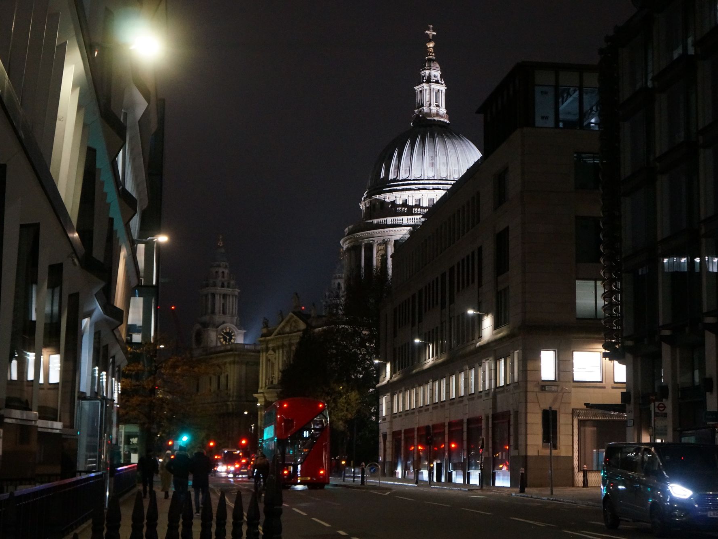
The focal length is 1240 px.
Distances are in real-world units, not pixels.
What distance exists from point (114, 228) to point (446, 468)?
37.2 m

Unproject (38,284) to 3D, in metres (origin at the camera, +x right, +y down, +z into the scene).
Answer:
(-6.73, 0.32, 26.02)

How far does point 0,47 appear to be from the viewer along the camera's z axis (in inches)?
714

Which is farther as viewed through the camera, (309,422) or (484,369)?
(484,369)

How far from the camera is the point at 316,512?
33.2 metres

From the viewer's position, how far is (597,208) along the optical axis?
6075 cm

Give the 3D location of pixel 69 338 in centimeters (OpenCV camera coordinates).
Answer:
(-771, 185, 3305)

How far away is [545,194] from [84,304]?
99.4 ft

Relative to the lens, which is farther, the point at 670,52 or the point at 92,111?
the point at 670,52

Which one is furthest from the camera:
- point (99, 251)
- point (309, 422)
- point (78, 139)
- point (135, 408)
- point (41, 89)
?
point (135, 408)

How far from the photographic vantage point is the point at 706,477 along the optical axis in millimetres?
24119

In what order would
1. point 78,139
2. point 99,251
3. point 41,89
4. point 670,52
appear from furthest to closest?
point 670,52 → point 99,251 → point 78,139 → point 41,89

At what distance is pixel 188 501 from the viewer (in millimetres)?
13809

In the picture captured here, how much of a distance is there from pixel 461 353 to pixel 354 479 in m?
9.85

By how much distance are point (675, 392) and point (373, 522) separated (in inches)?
755

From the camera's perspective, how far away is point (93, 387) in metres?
42.3

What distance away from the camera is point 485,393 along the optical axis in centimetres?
6795

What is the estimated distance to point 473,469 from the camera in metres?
69.2

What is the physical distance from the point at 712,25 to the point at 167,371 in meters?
39.2

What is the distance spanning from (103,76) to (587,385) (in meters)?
35.8

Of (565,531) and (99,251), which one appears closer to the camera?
(565,531)

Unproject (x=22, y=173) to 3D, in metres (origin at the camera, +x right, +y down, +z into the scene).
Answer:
(-5.67, -1.61, 20.90)

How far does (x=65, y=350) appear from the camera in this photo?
32765mm
